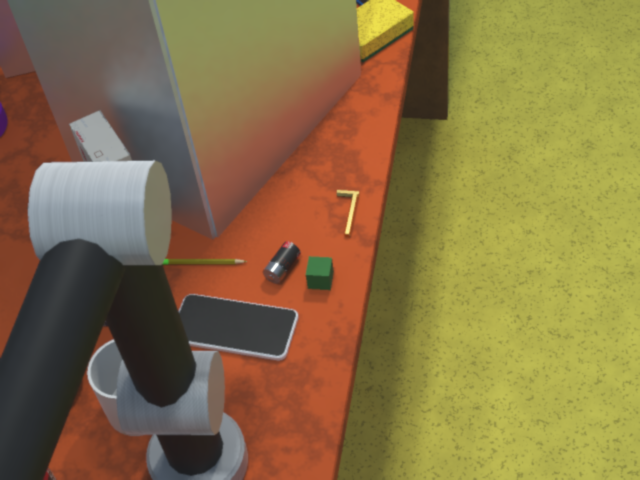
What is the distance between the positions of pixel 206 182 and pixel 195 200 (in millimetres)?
37

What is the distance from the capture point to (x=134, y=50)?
1.092 m

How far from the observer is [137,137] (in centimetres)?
122.7

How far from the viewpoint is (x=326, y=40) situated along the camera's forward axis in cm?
135.2

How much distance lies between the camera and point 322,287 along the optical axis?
4.051 feet

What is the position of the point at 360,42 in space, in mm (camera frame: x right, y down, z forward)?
(60, -291, 1477)

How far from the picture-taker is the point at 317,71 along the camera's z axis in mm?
1364

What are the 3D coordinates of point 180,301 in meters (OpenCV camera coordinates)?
(-0.173, 0.076, 1.247)

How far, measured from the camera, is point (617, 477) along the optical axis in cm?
175.2

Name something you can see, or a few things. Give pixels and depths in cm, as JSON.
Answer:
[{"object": "cube", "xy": [319, 273], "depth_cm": 121.8}, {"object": "pencil", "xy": [201, 261], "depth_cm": 127.6}]

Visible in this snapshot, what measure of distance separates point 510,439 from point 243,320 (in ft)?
2.600

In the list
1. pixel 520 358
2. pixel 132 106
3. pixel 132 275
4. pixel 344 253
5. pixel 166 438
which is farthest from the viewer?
pixel 520 358

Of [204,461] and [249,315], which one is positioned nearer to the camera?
[204,461]

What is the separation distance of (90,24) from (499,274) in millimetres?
1172

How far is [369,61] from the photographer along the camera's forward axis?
1.501 m

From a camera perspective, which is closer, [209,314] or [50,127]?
[209,314]

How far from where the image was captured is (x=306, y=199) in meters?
1.336

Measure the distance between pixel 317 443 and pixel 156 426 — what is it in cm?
21.8
